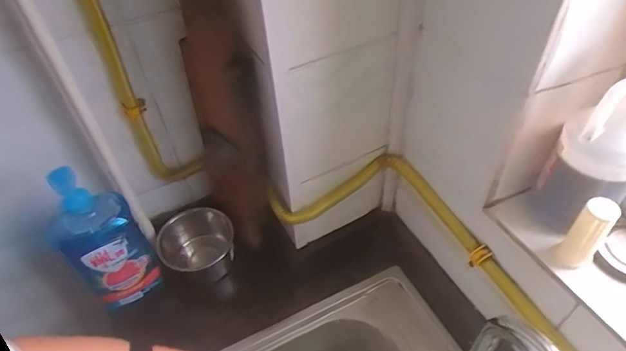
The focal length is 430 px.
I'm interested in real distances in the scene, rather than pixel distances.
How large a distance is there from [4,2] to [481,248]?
65.0 centimetres

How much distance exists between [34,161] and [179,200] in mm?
254

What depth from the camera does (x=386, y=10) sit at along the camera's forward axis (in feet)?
1.661

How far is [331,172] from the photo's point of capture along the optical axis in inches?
26.21

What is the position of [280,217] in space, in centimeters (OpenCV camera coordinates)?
(-5.1, 6.6, 67.6)

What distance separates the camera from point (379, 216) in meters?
0.798

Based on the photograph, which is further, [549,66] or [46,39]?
[46,39]

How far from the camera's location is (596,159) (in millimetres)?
434

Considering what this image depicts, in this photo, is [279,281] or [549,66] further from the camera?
[279,281]

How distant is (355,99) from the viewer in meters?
0.597

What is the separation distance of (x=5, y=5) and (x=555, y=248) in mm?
687

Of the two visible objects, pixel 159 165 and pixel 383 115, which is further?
pixel 159 165

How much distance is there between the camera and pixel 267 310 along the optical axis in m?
0.821

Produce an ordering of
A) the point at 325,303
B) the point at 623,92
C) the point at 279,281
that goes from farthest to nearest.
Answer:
the point at 279,281, the point at 325,303, the point at 623,92

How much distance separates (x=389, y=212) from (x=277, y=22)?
45.2 cm

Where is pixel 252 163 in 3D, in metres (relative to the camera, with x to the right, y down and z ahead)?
(-0.097, -0.019, 0.696)

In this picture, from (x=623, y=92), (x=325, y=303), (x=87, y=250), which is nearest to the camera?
(x=623, y=92)

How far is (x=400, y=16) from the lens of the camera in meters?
0.516

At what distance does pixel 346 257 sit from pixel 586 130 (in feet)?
1.589

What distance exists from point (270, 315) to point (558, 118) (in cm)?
59.2

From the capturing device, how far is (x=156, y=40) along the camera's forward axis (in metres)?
0.614

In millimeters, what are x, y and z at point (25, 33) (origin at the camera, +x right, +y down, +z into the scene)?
(-356, -176, 534)

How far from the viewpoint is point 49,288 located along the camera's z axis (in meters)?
0.774
